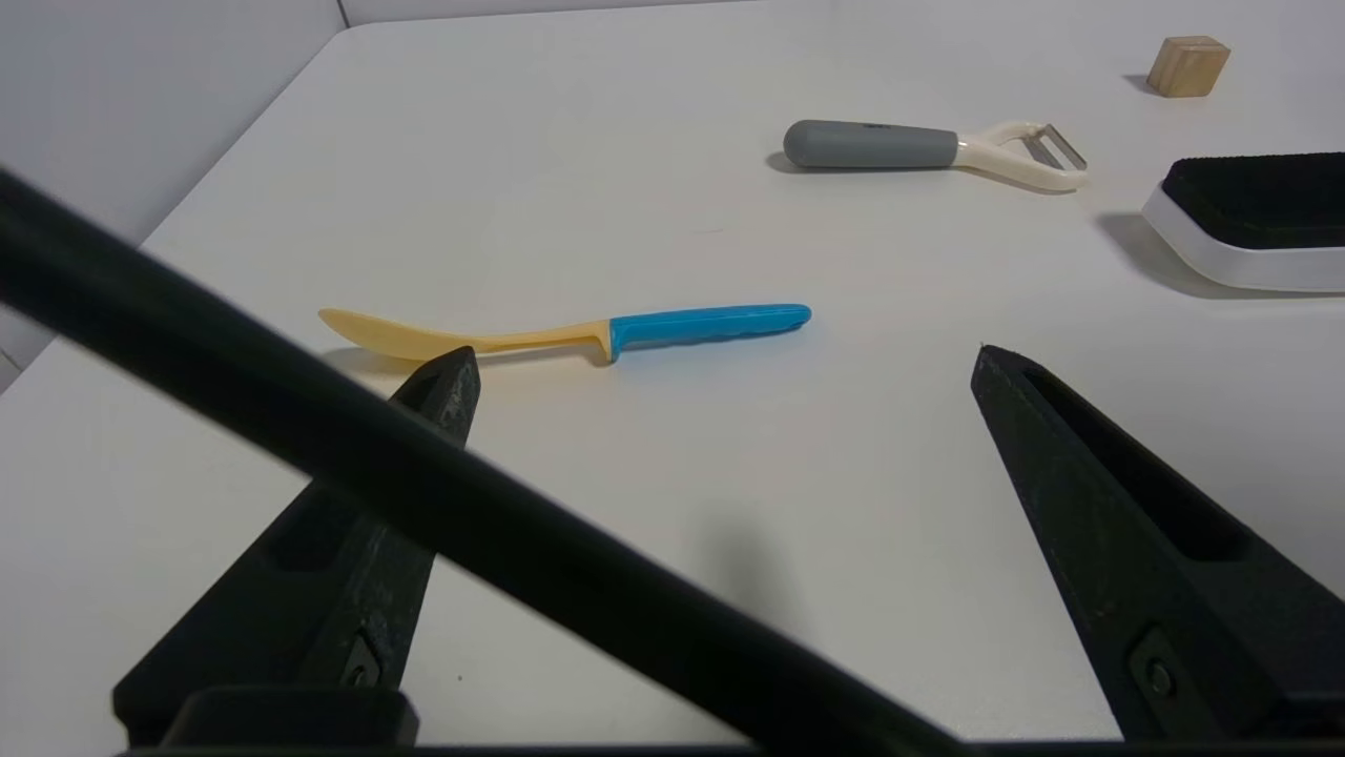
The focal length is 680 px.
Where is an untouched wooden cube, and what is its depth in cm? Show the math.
Location: (1193, 56)
Endpoints: (1159, 54), (1215, 79)
Span in pixels = √((1215 − 1159)² + (79 − 54)²) = 61 px
Physical span ≈ 3.3 cm
Distance = focal length × physical span / span in pixels = 680 × 3.3 / 61 = 36.8 cm
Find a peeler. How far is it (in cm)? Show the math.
Location: (824, 143)
Endpoints: (787, 132), (1084, 160)
Span in pixels = √((1084 − 787)² + (160 − 132)²) = 298 px
Physical span ≈ 14.4 cm
Distance = focal length × physical span / span in pixels = 680 × 14.4 / 298 = 32.9 cm
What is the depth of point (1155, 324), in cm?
25.3
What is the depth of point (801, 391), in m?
0.24
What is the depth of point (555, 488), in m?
0.21
